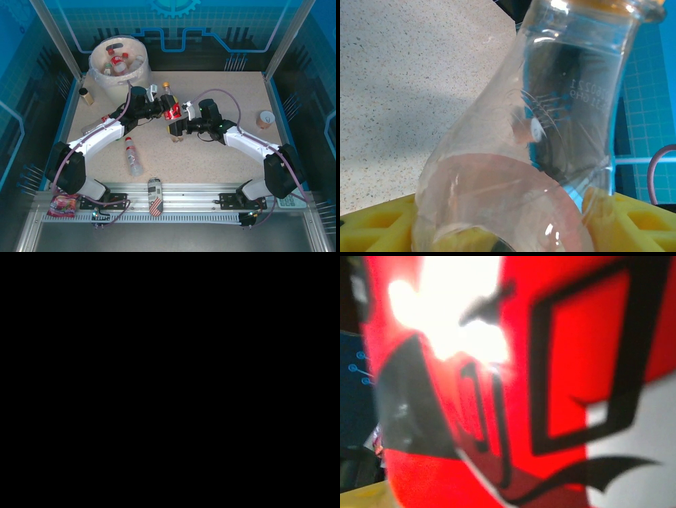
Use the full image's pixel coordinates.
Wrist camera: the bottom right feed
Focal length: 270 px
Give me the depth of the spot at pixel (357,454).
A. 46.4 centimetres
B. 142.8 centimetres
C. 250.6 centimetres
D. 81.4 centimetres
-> A
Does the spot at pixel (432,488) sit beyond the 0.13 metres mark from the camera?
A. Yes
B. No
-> B
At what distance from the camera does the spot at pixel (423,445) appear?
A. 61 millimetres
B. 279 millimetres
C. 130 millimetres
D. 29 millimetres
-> A
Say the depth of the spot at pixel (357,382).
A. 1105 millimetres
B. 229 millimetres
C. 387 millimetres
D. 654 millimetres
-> D
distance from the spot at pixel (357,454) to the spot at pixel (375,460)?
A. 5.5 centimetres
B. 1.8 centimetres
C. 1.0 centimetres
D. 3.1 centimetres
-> A
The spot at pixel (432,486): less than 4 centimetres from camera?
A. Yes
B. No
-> B
